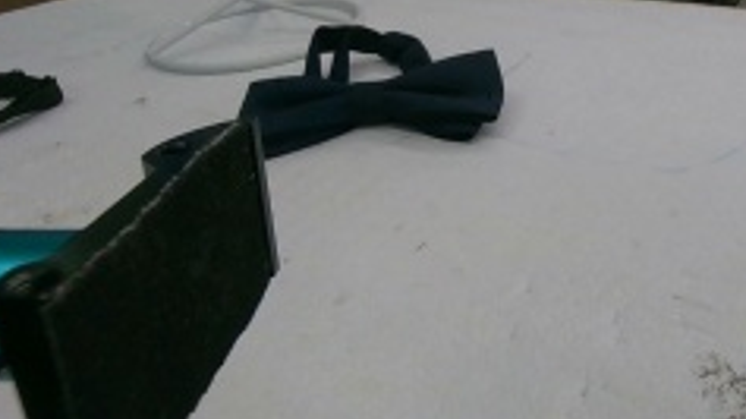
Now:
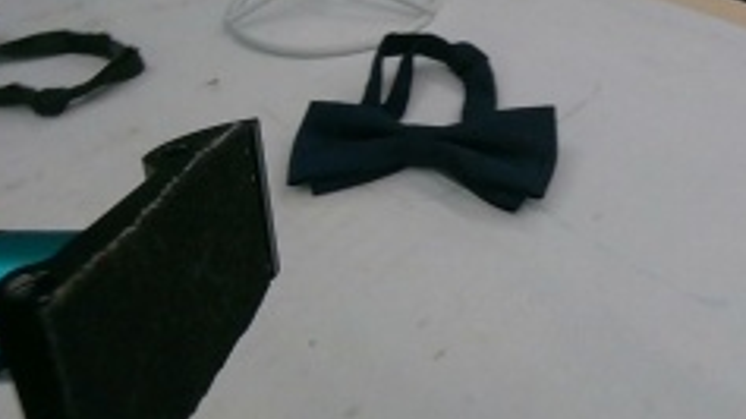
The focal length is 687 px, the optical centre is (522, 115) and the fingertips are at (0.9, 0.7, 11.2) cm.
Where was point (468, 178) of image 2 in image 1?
[420, 122]
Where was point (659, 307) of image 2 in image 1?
[625, 180]
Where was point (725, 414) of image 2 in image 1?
[708, 238]
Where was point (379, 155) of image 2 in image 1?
[328, 113]
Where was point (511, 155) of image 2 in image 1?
[460, 93]
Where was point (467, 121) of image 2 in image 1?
[410, 75]
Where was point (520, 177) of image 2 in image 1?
[473, 106]
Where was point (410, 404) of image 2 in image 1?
[400, 284]
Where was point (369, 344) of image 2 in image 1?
[347, 251]
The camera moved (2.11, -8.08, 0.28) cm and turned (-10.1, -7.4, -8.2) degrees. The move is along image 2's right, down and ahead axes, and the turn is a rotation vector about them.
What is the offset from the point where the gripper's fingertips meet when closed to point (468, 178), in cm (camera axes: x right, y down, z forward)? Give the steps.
Match in image 1: (420, 122)
Lens distortion: small
Corrected for the turn = (420, 122) rotated by (10.1, 7.4, 8.2) degrees = (517, -8)
Shift in y = -8 - 178 = -186 px
Pixels from centre = -8 - 115 = -123 px
Depth = (focal length * move down - pixels from centre * move ahead) / shift = (687 * (-8.08) - (-123) * 0.28) / (-186) = (-5550.96 - (-34.44)) / (-186) = -5516.52 / (-186) = 29.7 cm
Right of the camera = (x - centre x) * depth / focal length = (468 - 522) * 29.7 / 687 = -2.3 cm
Down from the camera = (y - centre y) * depth / focal length = (178 - 115) * 29.7 / 687 = 2.7 cm
From the fingertips = (right, down, depth) - fingertips = (-2.3, 2.7, 29.7) - (0.9, 0.7, 11.2) = (-3.2, 2.0, 18.5) cm
Is that point where the fingertips would close? no
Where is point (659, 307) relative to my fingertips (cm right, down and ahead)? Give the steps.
Match in image 1: (625, 180)
Lens distortion: small
Corrected for the turn = (625, 180) rotated by (10.1, 7.4, 8.2) degrees = (716, 80)
Shift in y = 80 - 307 = -227 px
Pixels from centre = 80 - 115 = -35 px
Depth = (focal length * move down - pixels from centre * move ahead) / shift = (687 * (-8.08) - (-35) * 0.28) / (-227) = (-5550.96 - (-9.8)) / (-227) = -5541.16 / (-227) = 24.4 cm
Right of the camera = (x - centre x) * depth / focal length = (659 - 522) * 24.4 / 687 = 4.9 cm
Down from the camera = (y - centre y) * depth / focal length = (307 - 115) * 24.4 / 687 = 6.8 cm
From the fingertips = (right, down, depth) - fingertips = (4.9, 6.8, 24.4) - (0.9, 0.7, 11.2) = (4.0, 6.1, 13.2) cm
Is that point where the fingertips would close? no
